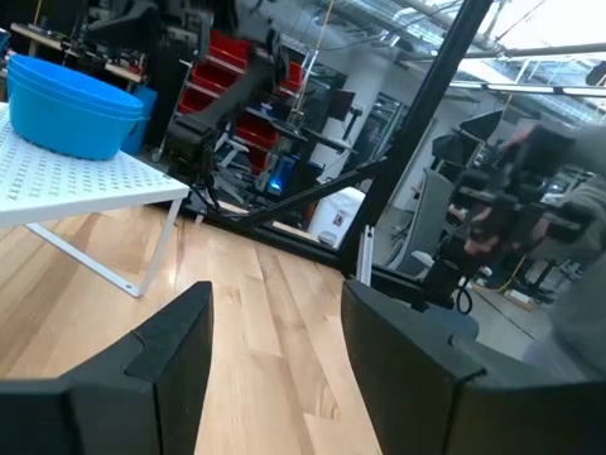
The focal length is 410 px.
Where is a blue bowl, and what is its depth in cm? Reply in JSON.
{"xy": [81, 133], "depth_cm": 34.1}
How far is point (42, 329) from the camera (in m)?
0.349
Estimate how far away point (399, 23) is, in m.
4.355
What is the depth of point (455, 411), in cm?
6.0
